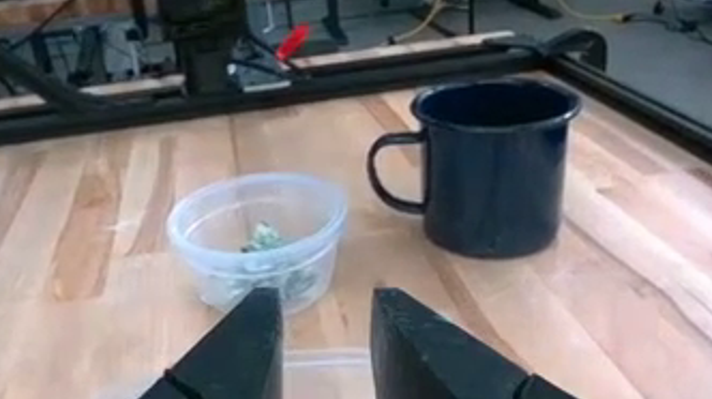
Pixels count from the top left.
Give the along-axis distance from the fingertip plane to the handle at (399,138). Give it in centimeters. Reply in plain English.
Answer: Looking down the gripper's axis, the fingertips are behind the handle at (399,138) by 35 centimeters.
How far would the fingers have to move in a straight line to touch the black mug at (490,170) in centimeters? Reply in plain English.
Answer: The Euclidean distance from the gripper fingertips to the black mug at (490,170) is 32 centimeters.
Estimate how far the handle at (399,138) sits to the left or right of the gripper tips. Give it in centimeters. Reply in plain English.
Answer: The side offset from the fingertips to the handle at (399,138) works out to 7 centimeters right.
